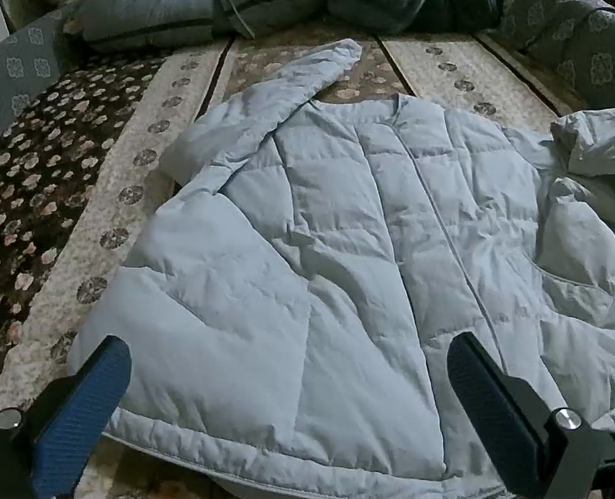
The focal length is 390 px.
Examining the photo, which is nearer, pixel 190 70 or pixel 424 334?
pixel 424 334

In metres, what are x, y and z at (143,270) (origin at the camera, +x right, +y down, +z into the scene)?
(-0.138, 0.019, 0.305)

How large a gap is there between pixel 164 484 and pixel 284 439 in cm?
10.0

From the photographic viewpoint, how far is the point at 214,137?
0.51 m

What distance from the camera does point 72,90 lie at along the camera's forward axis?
905mm

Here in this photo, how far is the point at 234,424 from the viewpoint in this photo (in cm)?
21.4

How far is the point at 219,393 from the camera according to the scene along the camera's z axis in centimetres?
22.4

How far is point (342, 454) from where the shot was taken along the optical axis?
0.21m

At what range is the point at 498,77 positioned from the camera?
74.7 centimetres

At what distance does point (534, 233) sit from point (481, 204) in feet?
0.25

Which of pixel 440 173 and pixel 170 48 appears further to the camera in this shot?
pixel 170 48

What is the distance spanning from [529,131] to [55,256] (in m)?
0.79

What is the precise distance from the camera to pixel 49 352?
0.36 meters

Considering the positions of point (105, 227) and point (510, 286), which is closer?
point (510, 286)

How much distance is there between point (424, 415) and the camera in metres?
0.24

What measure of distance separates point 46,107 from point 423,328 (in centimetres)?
109.6

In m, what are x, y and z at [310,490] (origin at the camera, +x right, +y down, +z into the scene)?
(0.003, 0.141, 0.193)

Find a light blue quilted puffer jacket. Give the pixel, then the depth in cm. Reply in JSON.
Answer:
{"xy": [350, 270], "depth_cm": 35.3}
